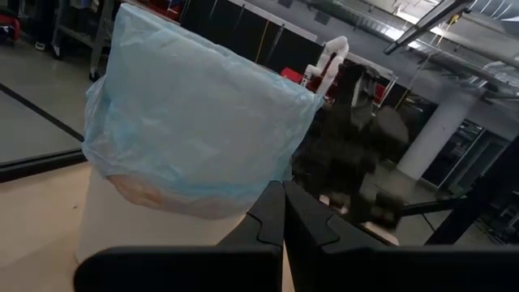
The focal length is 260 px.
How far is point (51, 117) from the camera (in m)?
2.019
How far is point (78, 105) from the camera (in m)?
2.365
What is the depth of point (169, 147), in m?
0.202
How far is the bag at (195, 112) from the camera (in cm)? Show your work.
Actual size ≈ 13.4 cm
Opposite edges: (154, 207), (224, 48)
Size in pixels = √((224 − 154)² + (207 − 48)²) = 174 px
Depth = focal length × actual size ÷ size in pixels = 260 × 13.4 ÷ 174 = 20.0 cm
